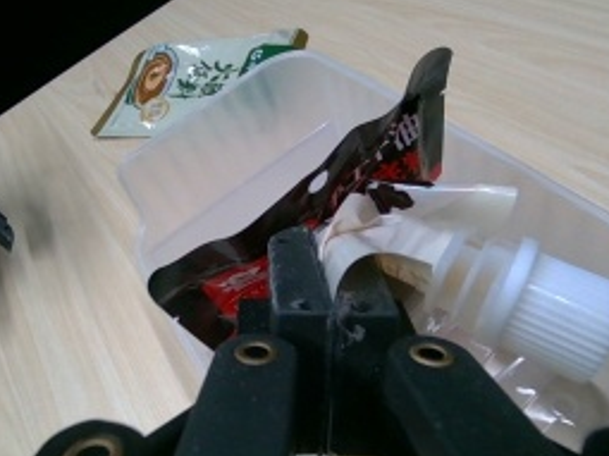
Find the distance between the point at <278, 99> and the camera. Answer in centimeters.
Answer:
30.7 centimeters
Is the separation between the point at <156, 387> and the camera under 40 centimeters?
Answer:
yep
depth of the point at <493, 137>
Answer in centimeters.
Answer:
34.0 centimeters
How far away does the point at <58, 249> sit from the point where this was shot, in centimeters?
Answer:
38.5 centimeters
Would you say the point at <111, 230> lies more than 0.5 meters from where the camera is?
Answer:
nope
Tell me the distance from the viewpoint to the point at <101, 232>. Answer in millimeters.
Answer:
382 millimeters
